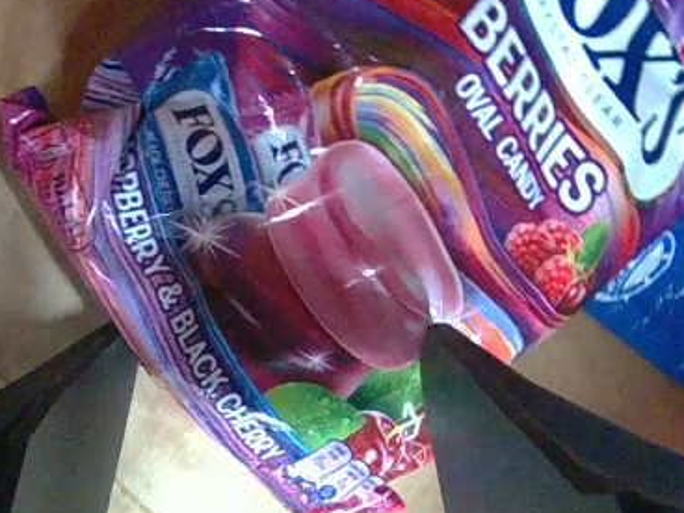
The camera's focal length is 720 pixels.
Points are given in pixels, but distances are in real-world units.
Query: I'm wondering how far the spot at x=179, y=255 is from the spot at x=2, y=508.
Result: 4.9 cm
Query: How far from the camera would you say the spot at x=2, y=508 is?
Result: 8.2 cm
Query: Quick check: how far is the spot at x=140, y=45 from the spot at x=51, y=205?
Result: 3.1 cm
Query: What's farther from the viewpoint: the spot at x=582, y=452 or the spot at x=179, y=255?
Result: the spot at x=179, y=255
